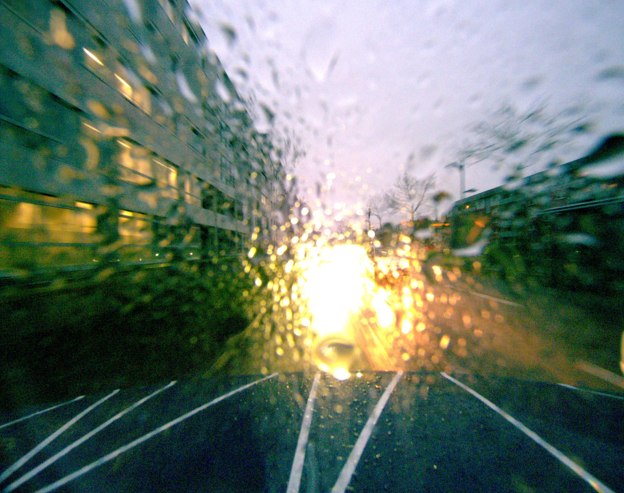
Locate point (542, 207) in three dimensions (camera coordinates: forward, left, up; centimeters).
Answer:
(4662, -4582, 763)

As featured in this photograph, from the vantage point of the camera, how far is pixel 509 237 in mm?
56005

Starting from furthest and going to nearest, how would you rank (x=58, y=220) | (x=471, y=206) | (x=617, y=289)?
1. (x=471, y=206)
2. (x=58, y=220)
3. (x=617, y=289)

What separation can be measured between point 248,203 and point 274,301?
26.0 meters

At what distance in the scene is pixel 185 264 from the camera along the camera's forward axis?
1660 centimetres

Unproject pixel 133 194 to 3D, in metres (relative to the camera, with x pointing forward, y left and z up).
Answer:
(12.51, 8.91, 2.62)

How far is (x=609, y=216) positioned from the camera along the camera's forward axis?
676cm

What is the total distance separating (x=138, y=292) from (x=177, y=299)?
1987 millimetres

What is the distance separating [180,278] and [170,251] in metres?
6.41

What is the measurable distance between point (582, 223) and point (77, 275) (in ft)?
59.0

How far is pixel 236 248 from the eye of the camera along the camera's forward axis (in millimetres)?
27218

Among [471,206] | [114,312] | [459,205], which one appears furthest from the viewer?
[459,205]

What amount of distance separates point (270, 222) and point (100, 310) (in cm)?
3920

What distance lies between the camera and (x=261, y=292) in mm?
8303

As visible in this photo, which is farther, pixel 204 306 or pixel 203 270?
pixel 203 270

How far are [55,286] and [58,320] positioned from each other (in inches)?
206

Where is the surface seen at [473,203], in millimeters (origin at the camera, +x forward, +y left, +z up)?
(69390, -47217, 12345)

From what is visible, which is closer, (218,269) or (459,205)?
(218,269)

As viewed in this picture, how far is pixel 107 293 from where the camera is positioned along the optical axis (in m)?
7.47

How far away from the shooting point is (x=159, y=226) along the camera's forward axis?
1665cm

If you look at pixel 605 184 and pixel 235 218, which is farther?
pixel 605 184

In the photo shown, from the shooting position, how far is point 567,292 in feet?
7.99

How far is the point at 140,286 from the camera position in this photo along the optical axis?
864 cm
